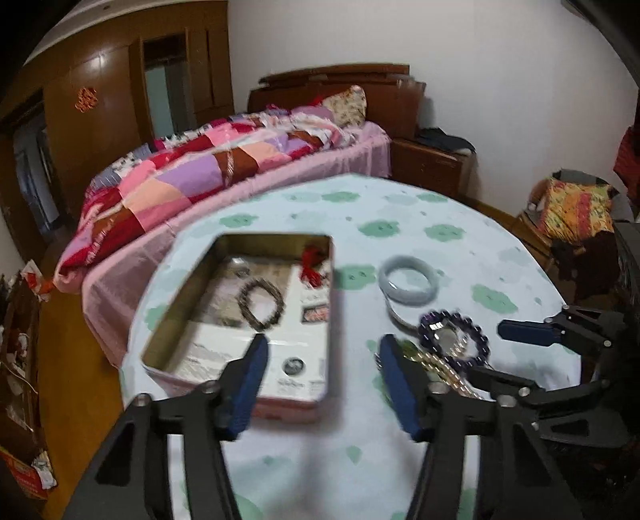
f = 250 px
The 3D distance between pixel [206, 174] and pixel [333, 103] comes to 129 cm.
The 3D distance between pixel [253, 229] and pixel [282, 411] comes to 29 cm.
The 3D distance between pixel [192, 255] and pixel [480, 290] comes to 40 cm.
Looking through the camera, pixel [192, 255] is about 33 cm away.
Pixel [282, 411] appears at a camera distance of 15 cm.
